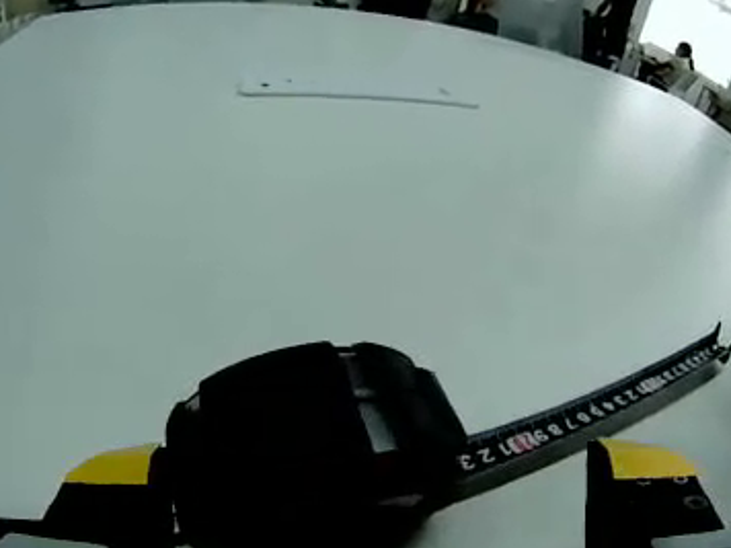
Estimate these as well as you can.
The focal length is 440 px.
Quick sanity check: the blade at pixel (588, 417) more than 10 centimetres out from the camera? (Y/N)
Y
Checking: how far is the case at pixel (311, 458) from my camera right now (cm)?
8
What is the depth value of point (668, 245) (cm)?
34
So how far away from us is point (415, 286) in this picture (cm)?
24
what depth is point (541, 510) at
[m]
0.16
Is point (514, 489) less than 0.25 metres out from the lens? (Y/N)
Y
